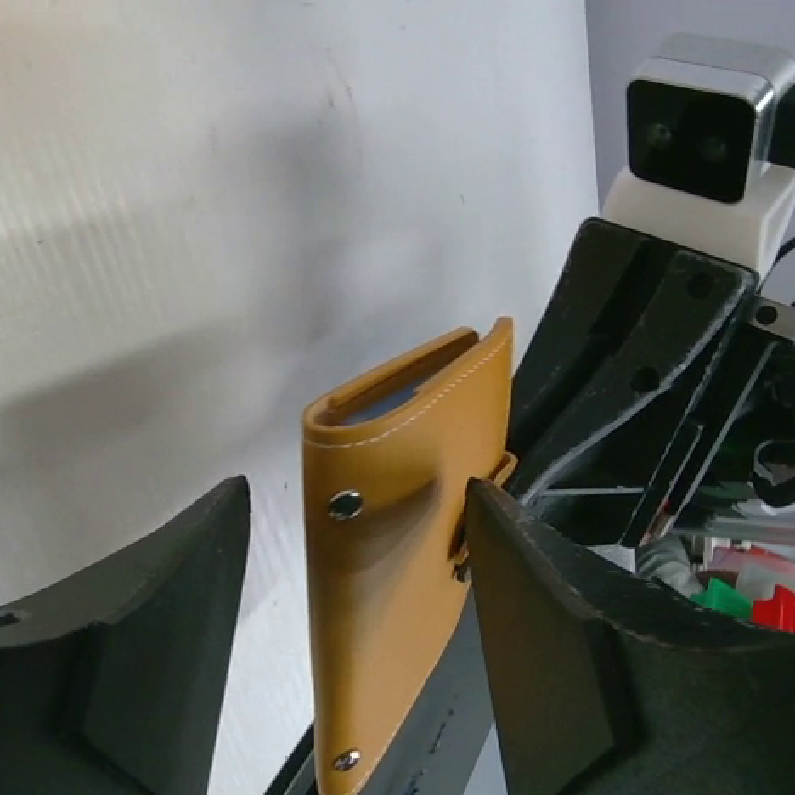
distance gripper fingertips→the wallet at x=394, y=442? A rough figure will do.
Approx. 3 cm
